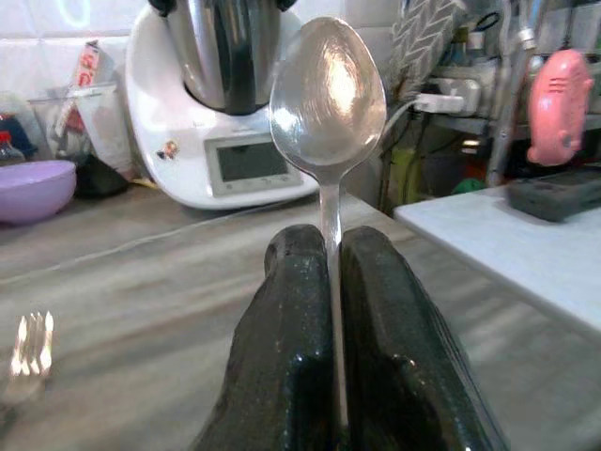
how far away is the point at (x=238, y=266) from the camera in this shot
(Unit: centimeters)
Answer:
38.0
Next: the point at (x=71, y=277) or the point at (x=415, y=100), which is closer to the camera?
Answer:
point at (x=71, y=277)
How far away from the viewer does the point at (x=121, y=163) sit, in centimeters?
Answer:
65.0
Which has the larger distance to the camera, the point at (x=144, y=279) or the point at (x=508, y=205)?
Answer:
point at (x=508, y=205)
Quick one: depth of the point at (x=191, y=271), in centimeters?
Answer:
37.8
